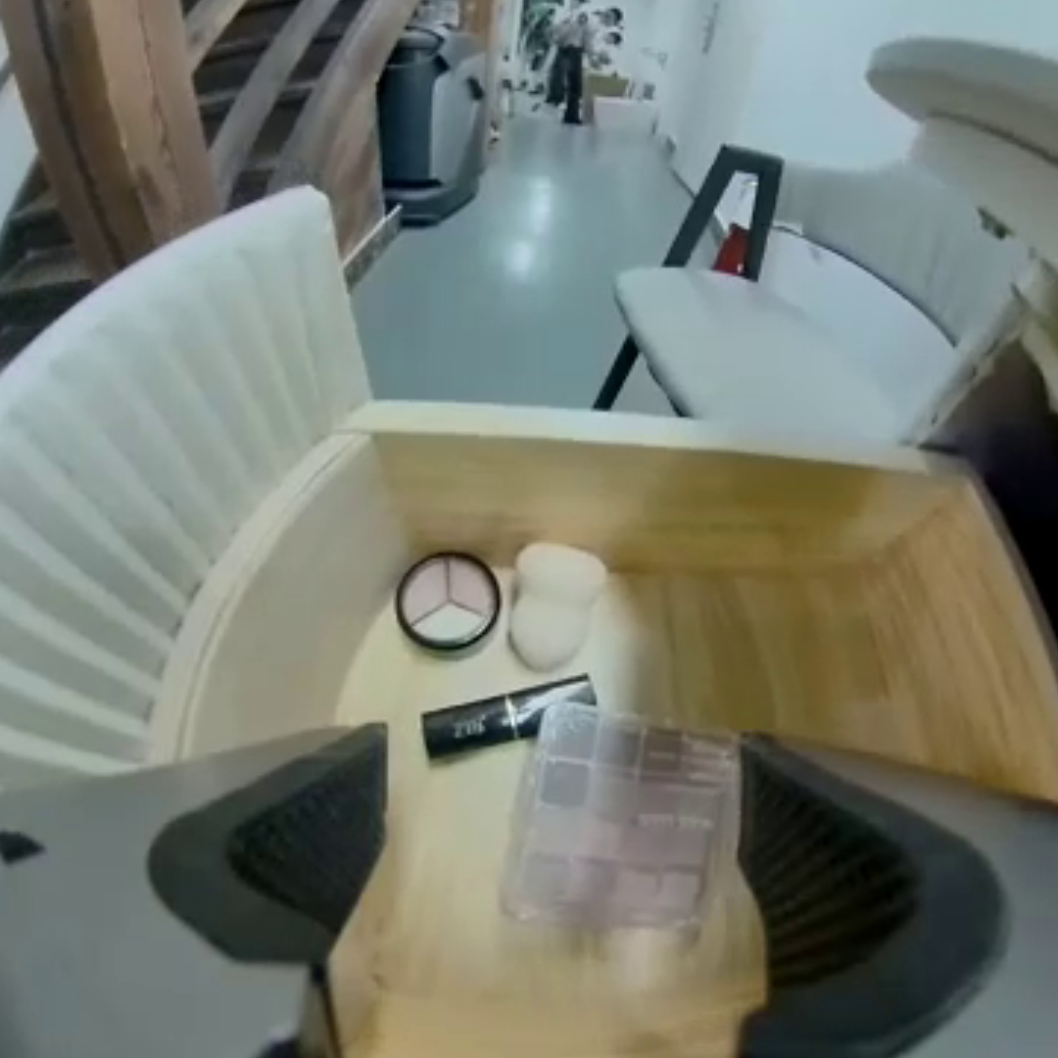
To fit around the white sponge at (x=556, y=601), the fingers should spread four centimetres.
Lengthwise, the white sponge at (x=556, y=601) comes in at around six centimetres.
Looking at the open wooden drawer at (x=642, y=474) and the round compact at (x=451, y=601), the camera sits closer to the open wooden drawer.
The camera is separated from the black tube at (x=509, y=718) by eighteen centimetres.
